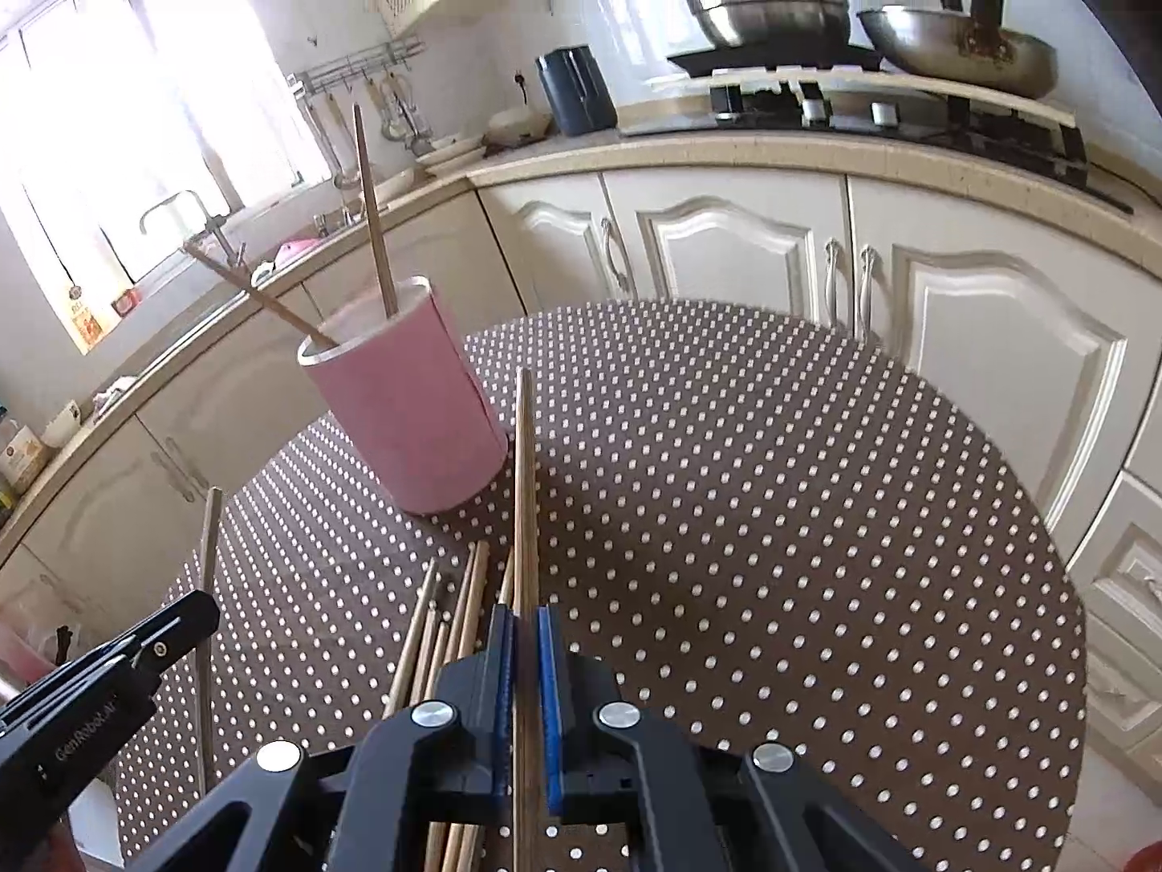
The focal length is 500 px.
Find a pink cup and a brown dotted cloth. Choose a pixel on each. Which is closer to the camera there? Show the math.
Pink cup: pixel (400, 385), depth ~ 23.1 cm
Brown dotted cloth: pixel (792, 545), depth ~ 18.9 cm
Compare the depths: 18.9 < 23.1
Closer to the camera: brown dotted cloth
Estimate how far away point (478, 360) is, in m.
0.404
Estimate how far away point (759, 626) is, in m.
0.170
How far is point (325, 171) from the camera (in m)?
1.220
